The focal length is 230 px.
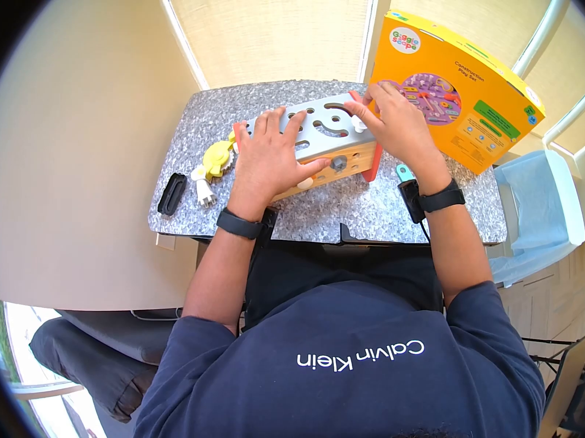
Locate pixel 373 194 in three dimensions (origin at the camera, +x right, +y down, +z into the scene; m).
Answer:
(0.178, -0.056, 0.473)

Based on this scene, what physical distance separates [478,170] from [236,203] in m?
0.609

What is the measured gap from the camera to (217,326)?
11.76 inches

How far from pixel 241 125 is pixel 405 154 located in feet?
0.866

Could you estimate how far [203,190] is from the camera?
1.559ft

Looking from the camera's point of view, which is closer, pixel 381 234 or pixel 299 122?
pixel 299 122

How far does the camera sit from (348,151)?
36.0 centimetres

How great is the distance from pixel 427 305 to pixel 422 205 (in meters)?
0.263

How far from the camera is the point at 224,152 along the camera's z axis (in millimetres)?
494

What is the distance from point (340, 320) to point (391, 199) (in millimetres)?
316

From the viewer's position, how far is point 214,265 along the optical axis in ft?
0.988

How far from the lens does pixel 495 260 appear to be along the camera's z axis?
2.236ft

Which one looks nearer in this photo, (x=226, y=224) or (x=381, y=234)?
(x=226, y=224)

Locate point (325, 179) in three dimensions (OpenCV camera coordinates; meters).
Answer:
(0.061, -0.074, 0.413)

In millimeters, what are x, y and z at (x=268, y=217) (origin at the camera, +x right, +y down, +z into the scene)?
(-37, -3, 344)

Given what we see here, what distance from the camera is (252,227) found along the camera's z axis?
30.4 centimetres

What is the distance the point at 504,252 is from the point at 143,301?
1858mm

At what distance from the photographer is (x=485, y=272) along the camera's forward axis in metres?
0.242

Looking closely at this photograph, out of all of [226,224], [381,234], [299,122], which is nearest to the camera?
[226,224]

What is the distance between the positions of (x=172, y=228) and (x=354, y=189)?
433 millimetres

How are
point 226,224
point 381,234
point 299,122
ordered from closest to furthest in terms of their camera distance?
point 226,224
point 299,122
point 381,234

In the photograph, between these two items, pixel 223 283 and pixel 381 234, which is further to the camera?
pixel 381 234

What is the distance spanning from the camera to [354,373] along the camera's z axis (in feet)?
0.530
